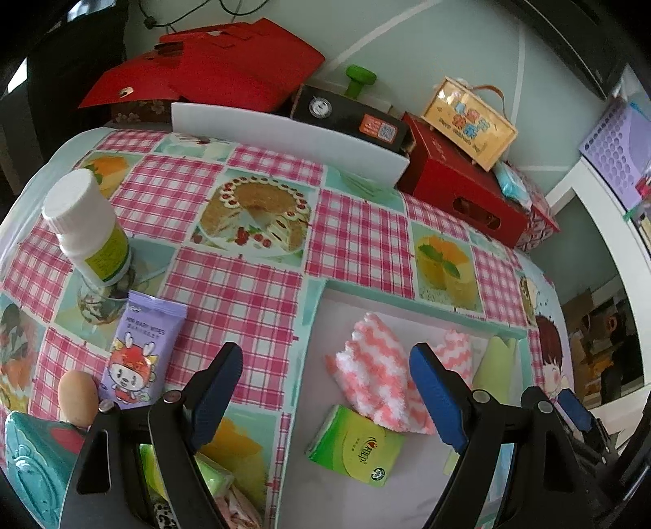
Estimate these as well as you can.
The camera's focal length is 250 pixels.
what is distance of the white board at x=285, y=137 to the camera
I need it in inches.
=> 13.0 inches
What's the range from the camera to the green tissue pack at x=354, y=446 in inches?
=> 5.7 inches
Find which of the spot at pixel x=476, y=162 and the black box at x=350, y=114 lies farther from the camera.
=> the spot at pixel x=476, y=162
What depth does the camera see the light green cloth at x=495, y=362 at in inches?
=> 9.3 inches
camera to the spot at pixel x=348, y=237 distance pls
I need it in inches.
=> 10.7 inches
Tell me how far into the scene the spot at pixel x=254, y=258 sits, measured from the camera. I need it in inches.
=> 8.9 inches
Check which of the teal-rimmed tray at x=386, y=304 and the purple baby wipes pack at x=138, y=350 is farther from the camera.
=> the teal-rimmed tray
